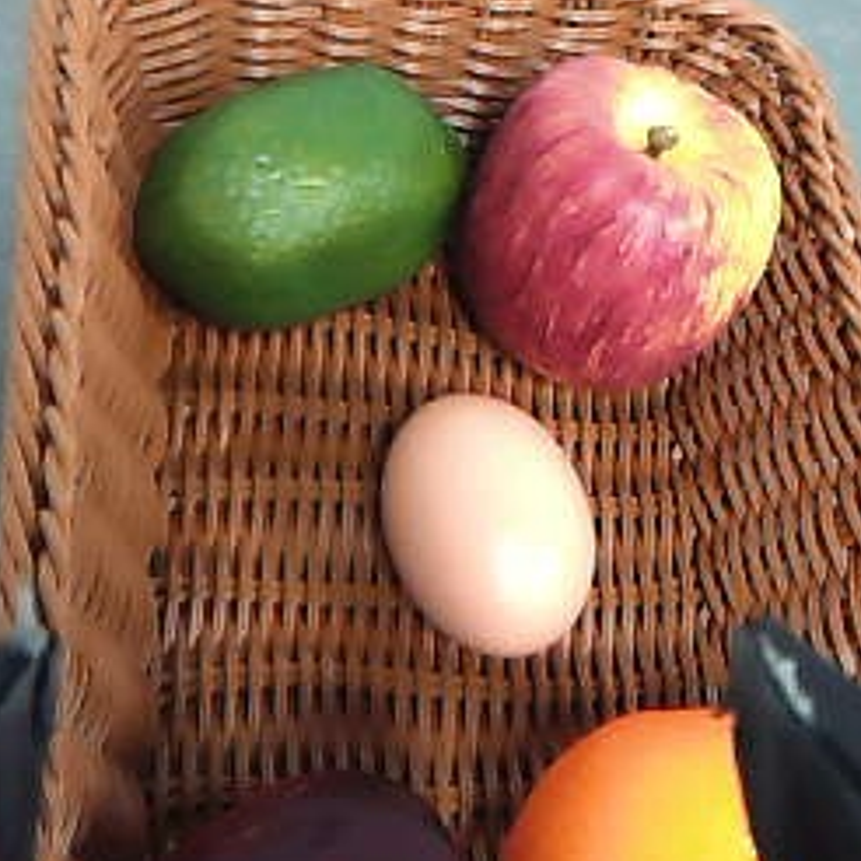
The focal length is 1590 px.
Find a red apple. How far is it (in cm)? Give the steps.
Pixel: (624, 208)
Edge pixels: (536, 364), (695, 85)
Span in pixels = √((695 - 536)² + (364 - 85)²) = 321 px
Real span ≈ 7.6 cm
Distance from the camera = focal length · real span / span in pixels = 1590 · 7.6 / 321 = 37.6 cm
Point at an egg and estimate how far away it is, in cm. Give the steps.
Pixel: (484, 505)
Edge pixels: (445, 396), (531, 651)
Span in pixels = √((531 - 445)² + (651 - 396)²) = 269 px
Real span ≈ 5.8 cm
Distance from the camera = focal length · real span / span in pixels = 1590 · 5.8 / 269 = 34.3 cm
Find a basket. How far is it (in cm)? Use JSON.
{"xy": [190, 512], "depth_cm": 34.8}
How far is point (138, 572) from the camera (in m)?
0.33
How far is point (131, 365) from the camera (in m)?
0.34
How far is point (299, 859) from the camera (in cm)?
25.7
